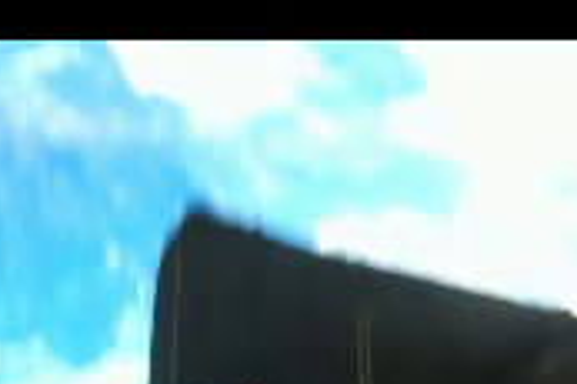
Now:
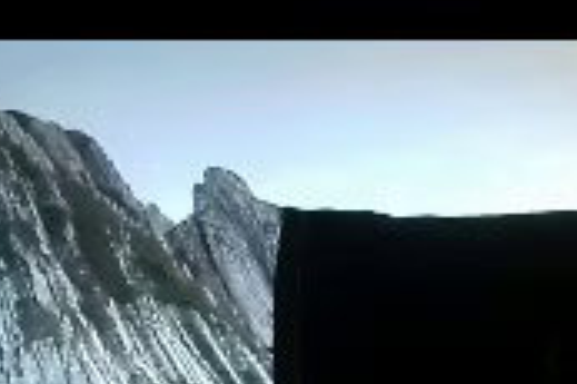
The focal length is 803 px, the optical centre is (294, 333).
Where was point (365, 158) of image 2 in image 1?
[214, 133]
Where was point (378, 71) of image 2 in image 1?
[225, 61]
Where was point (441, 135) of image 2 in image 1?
[286, 114]
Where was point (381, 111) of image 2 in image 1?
[229, 94]
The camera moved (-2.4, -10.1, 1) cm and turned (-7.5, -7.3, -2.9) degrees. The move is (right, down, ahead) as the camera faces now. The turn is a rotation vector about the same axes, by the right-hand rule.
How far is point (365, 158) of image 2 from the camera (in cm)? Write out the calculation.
Match in image 1: (214, 133)
Lens distortion: small
Without the rotation = (214, 133) rotated by (7.5, 7.3, 2.9) degrees = (329, 16)
Parallax in y = 16 − 158 = -142 px
Pixels from centre = 16 − 333 = -317 px
Depth = (focal length × move down − pixels from centre × move ahead) ÷ parallax = (803 × (-10.1) − (-317) × 1) ÷ (-142) = (-8110.3 − (-317)) ÷ (-142) = -7793.3 ÷ (-142) = 54.9 cm
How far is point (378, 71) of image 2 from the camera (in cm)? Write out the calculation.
Match in image 1: (225, 61)
Lens distortion: small
Without the rotation = (225, 61) rotated by (7.5, 7.3, 2.9) degrees = (344, -63)
Parallax in y = -63 − 71 = -134 px
Pixels from centre = -63 − 333 = -396 px
Depth = (focal length × move down − pixels from centre × move ahead) ÷ parallax = (803 × (-10.1) − (-396) × 1) ÷ (-134) = (-8110.3 − (-396)) ÷ (-134) = -7714.3 ÷ (-134) = 57.6 cm
